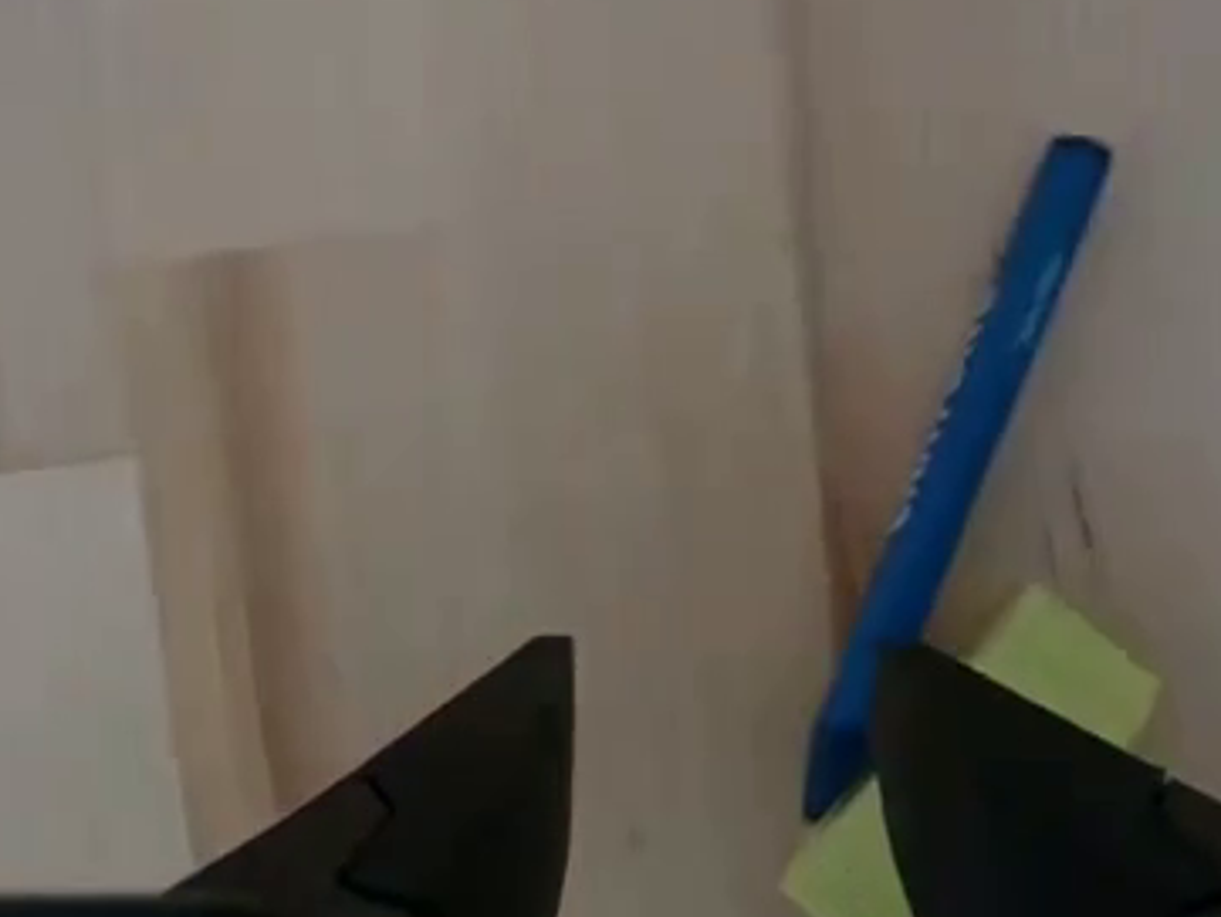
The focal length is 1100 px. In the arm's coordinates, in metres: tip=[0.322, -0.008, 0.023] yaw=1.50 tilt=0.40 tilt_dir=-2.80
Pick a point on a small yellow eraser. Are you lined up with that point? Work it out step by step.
Small yellow eraser: pixel (1040, 654)
Where the gripper would land: (769, 660)
Gap right in the image ≈ 0.033 m
Gap up in the image ≈ 0.001 m
Image right, in the arm's axes = (cos(yaw), sin(yaw)) = (cos(1.50), sin(1.50)) = (0.071, 0.997)
Image up, in the arm's axes = (-sin(yaw), cos(yaw)) = (-0.997, 0.071)
Move = gap right × image right + gap up × image up = 0.033 × (0.071, 0.997) + 0.001 × (-0.997, 0.071) = (0.001, 0.033) m
New position = tip + move = (0.322, -0.008) + (0.001, 0.033) = (0.323, 0.025) m
Distance to move = √(0.001² + 0.033²) = 0.033 m
Lined up (within 0.02 m)? 0.033 ≥ 0.02, so no
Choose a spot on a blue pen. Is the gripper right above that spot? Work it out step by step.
Blue pen: pixel (1080, 160)
Where the gripper would land: (769, 660)
Gap right in the image ≈ 0.038 m
Gap up in the image ≈ 0.061 m
Image right, in the arm's axes = (cos(yaw), sin(yaw)) = (cos(1.50), sin(1.50)) = (0.071, 0.997)
Image up, in the arm's axes = (-sin(yaw), cos(yaw)) = (-0.997, 0.071)
Move = gap right × image right + gap up × image up = 0.038 × (0.071, 0.997) + 0.061 × (-0.997, 0.071) = (-0.058, 0.042) m
New position = tip + move = (0.322, -0.008) + (-0.058, 0.042) = (0.264, 0.034) m
Distance to move = √((-0.058)² + 0.042²) = 0.072 m
Lined up (within 0.02 m)? 0.072 ≥ 0.02, so no
